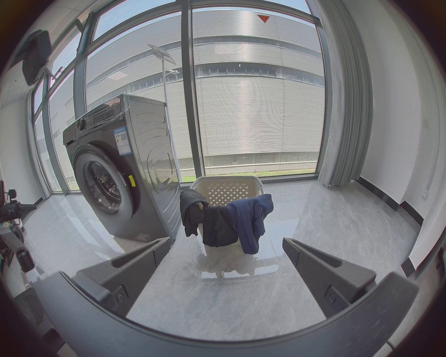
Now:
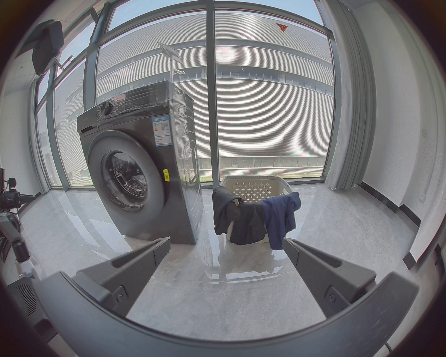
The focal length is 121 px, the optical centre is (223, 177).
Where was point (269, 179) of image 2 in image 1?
[244, 179]
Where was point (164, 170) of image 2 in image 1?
[129, 176]
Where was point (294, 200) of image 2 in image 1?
[262, 203]
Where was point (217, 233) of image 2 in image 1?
[187, 235]
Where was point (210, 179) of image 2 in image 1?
[194, 179]
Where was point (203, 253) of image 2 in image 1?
[179, 253]
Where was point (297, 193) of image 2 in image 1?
[268, 195]
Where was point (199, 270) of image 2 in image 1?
[173, 269]
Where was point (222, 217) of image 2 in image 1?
[187, 219]
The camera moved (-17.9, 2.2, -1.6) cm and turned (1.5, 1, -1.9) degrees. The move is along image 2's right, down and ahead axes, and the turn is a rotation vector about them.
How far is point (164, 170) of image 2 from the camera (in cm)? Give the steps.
Same point in image 1: (129, 176)
Lens distortion: too large to triangulate
Estimated depth: about 46.2 cm
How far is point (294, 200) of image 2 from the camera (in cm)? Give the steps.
Same point in image 1: (262, 203)
Lens distortion: too large to triangulate
Estimated depth: about 51.6 cm
